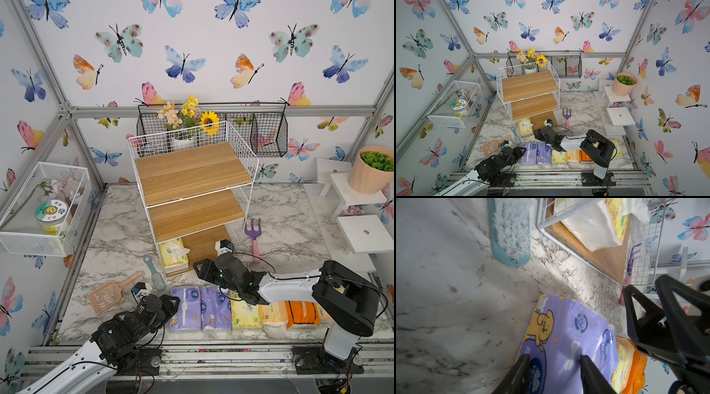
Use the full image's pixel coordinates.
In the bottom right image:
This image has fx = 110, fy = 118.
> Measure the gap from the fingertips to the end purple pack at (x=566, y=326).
about 3.4 centimetres
